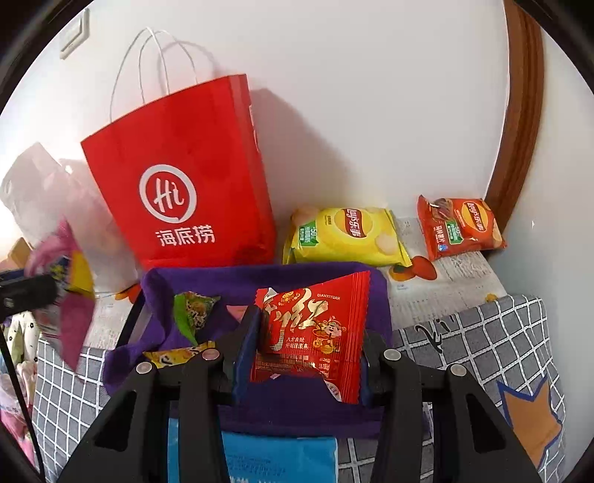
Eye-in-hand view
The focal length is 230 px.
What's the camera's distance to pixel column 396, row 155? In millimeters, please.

approx. 332 mm

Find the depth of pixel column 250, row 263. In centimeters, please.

approx. 31.5 cm

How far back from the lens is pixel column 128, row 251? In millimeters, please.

approx. 316 mm

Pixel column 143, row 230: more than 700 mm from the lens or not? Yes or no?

no

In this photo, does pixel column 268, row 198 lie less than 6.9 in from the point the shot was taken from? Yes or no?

no

